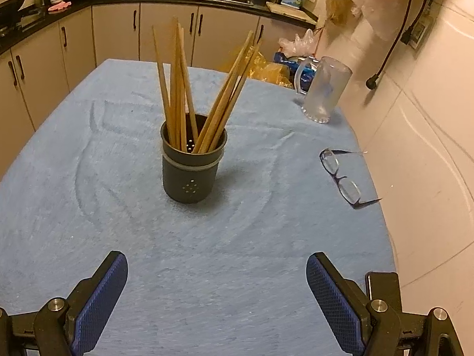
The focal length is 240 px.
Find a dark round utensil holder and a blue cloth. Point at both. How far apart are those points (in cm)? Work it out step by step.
Dark round utensil holder: at (189, 174), depth ≈ 30.1 cm
Blue cloth: at (217, 324), depth ≈ 25.4 cm
Gap in the image plane ≈ 18.0 cm
Depth gap = 30.1 - 25.4 = 4.7 cm
Straight-line distance = √(gap in the image plane² + depth gap²) = √(18.0² + 4.7²) = 18.6 cm
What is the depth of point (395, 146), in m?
0.513
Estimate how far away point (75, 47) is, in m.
1.143
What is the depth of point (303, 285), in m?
0.300
